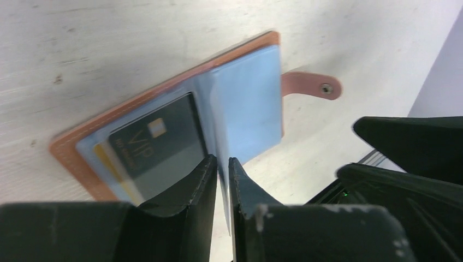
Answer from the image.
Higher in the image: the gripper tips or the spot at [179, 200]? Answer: In the image, the gripper tips appear higher than the spot at [179, 200].
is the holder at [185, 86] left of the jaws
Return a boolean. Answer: True
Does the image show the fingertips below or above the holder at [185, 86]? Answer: The fingertips appear below the holder at [185, 86] in the image.
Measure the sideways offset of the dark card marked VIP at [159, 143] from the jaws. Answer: Probably 3.9cm to the left.
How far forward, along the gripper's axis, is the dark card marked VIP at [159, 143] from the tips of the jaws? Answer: 0.6cm in the pointing direction.
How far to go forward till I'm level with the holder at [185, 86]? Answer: 3.4cm along the approach axis.
